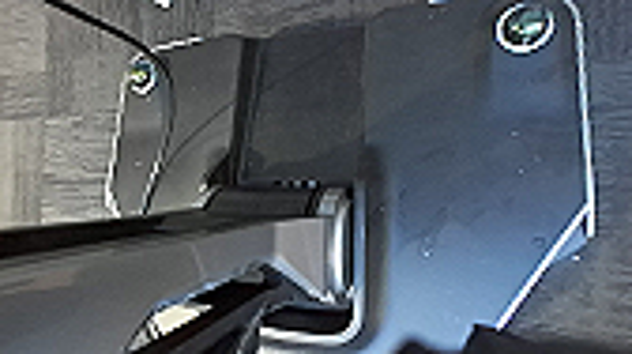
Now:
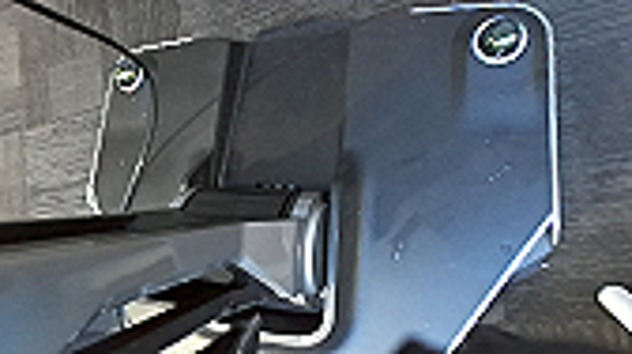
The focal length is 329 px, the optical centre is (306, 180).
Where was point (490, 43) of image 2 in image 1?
[515, 32]
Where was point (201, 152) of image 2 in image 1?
[220, 151]
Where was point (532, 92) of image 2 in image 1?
[560, 80]
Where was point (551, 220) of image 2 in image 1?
[585, 211]
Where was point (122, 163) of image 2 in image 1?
[138, 164]
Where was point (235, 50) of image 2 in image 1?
[249, 47]
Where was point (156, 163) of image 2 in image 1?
[174, 163]
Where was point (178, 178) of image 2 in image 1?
[197, 178]
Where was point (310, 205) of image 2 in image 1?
[336, 201]
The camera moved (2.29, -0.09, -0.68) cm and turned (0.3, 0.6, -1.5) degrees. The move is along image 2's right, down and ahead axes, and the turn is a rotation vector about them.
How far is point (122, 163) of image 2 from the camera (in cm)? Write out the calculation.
Same point in image 1: (138, 164)
Lens distortion: small
Corrected for the turn = (138, 164) rotated by (-0.3, -0.6, 1.5) degrees = (134, 161)
Disparity in x = 134 - 122 = 12 px
Pixels from centre = 134 - 306 = -172 px
Depth = (focal length × move right - pixels from centre × move ahead) / disparity = (329 × 2.29 - (-172) × (-0.68)) / 12 = (753.41 - 116.96) / 12 = 636.45 / 12 = 53.0 cm
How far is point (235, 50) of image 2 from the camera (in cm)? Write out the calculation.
Same point in image 1: (249, 47)
Lens distortion: small
Corrected for the turn = (249, 47) rotated by (-0.3, -0.6, 1.5) degrees = (249, 47)
Disparity in x = 249 - 235 = 14 px
Pixels from centre = 249 - 306 = -57 px
Depth = (focal length × move right - pixels from centre × move ahead) / disparity = (329 × 2.29 - (-57) × (-0.68)) / 14 = (753.41 - 38.76) / 14 = 714.65 / 14 = 51.0 cm
